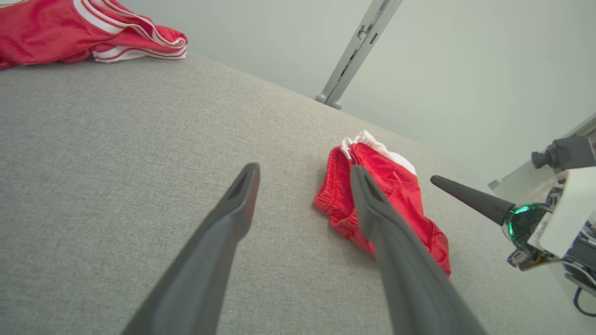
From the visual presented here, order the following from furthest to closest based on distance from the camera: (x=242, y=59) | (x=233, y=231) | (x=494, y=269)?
(x=242, y=59) > (x=494, y=269) > (x=233, y=231)

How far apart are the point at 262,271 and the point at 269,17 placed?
2.344 feet

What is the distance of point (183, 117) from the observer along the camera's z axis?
29.0cm

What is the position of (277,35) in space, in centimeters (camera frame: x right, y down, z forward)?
(-6.8, -39.0, 71.8)

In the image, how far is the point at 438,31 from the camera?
0.702 metres

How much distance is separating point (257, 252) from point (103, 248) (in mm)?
126

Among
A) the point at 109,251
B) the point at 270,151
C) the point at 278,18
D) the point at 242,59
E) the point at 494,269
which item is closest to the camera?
the point at 109,251

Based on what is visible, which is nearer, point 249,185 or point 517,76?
point 249,185

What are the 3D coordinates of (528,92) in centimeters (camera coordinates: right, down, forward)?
(86.6, -24.8, 82.0)

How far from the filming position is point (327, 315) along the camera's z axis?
8.40 inches

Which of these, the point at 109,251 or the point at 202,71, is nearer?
the point at 109,251

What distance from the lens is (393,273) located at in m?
0.064

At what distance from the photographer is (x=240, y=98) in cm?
36.9

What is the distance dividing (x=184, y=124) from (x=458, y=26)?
2.777ft

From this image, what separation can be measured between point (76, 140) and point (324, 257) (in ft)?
0.916

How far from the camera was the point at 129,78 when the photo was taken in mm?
299

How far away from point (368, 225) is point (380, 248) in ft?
0.034

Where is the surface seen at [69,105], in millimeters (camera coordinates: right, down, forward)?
(-251, -57, 235)

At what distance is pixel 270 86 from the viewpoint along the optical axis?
1.530 ft

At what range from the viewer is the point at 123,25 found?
0.950 ft

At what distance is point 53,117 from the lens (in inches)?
8.63

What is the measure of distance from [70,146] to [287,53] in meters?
0.668
